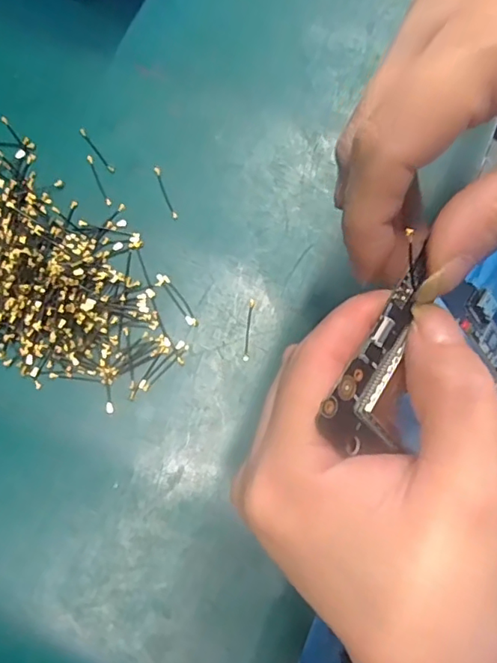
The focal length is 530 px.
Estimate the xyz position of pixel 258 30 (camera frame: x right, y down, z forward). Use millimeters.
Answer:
(5, -156, 276)

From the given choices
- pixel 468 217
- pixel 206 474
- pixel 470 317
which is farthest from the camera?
pixel 206 474

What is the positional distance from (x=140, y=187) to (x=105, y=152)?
2.5 cm

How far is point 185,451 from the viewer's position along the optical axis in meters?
0.226

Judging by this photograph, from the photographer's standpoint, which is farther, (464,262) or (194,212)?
(194,212)

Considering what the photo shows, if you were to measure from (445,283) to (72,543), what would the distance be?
7.07 inches

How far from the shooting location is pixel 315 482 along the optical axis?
125mm

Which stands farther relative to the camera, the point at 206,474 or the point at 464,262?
the point at 206,474

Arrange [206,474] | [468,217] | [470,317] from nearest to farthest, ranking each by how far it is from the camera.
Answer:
[468,217], [470,317], [206,474]

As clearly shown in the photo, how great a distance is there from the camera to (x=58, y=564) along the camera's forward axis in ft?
0.717

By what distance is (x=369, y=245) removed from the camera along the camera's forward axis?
136 mm

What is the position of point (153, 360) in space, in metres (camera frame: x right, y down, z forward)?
(-0.042, 0.013, 0.234)

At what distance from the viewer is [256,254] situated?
0.243 m

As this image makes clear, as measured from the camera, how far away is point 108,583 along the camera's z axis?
0.218m

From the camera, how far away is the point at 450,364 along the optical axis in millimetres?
126

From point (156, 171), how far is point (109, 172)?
0.86 inches

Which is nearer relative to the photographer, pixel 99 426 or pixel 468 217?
pixel 468 217

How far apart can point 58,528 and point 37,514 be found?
0.035 ft

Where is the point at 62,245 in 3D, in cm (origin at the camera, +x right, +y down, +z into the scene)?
(-8.4, -3.9, 24.0)

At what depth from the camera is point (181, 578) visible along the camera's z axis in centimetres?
21.9

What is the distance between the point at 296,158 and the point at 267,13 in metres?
0.089

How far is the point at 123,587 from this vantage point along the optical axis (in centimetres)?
21.8

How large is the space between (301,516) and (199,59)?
237 mm
